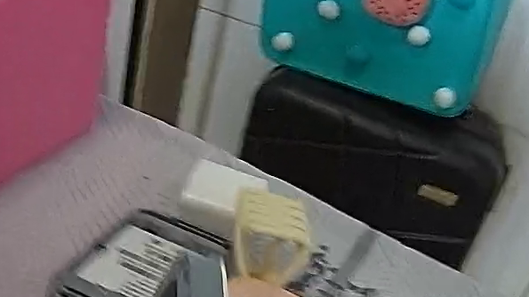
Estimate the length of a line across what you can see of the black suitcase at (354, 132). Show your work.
Physical size ≈ 34.9 cm
Edges: (260, 85), (493, 202)
Size in pixels = √((493 - 260)² + (202 - 85)²) = 261 px
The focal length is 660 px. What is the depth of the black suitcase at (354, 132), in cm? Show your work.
Depth = focal length × physical size / size in pixels = 660 × 34.9 / 261 = 88.3 cm
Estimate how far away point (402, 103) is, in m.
0.87
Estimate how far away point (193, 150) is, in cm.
40.6
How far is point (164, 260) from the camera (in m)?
0.31
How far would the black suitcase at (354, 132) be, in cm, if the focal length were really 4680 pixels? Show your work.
Depth = focal length × physical size / size in pixels = 4680 × 34.9 / 261 = 625.8 cm
